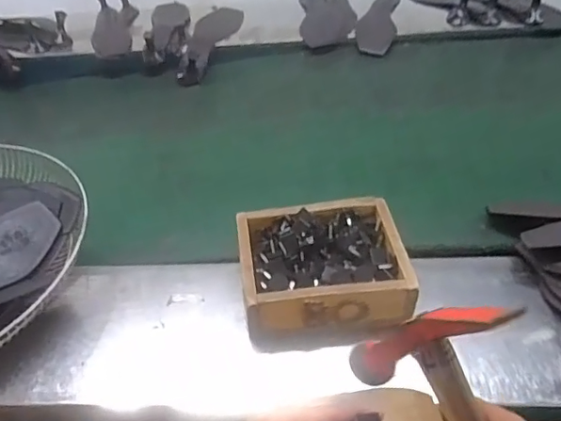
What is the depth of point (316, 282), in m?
0.577
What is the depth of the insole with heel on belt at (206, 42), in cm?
104.8
